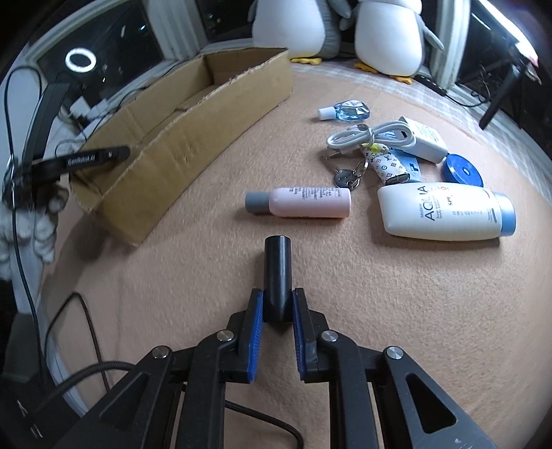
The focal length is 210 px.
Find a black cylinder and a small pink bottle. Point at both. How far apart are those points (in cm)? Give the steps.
Black cylinder: at (276, 303), depth ≈ 11.5 cm
Small pink bottle: at (284, 201), depth ≈ 13.8 cm
Gap in the image plane ≈ 6.0 cm
Depth gap = 13.8 - 11.5 = 2.3 cm
Distance = √(gap in the image plane² + depth gap²) = √(6.0² + 2.3²) = 6.4 cm
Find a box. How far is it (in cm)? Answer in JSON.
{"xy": [228, 89], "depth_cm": 13.9}
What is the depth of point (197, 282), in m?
0.14
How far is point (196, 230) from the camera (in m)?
0.16
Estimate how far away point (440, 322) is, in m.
0.10
